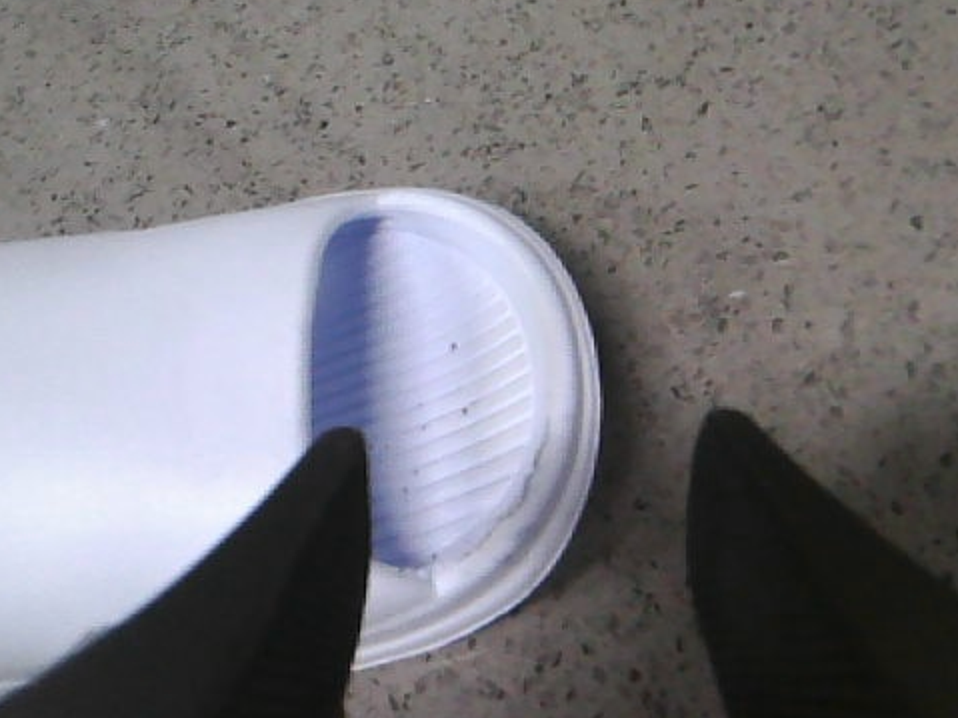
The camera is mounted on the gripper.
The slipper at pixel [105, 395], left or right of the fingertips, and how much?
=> left 0.076m
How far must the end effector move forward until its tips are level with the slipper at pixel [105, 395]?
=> 0.056m
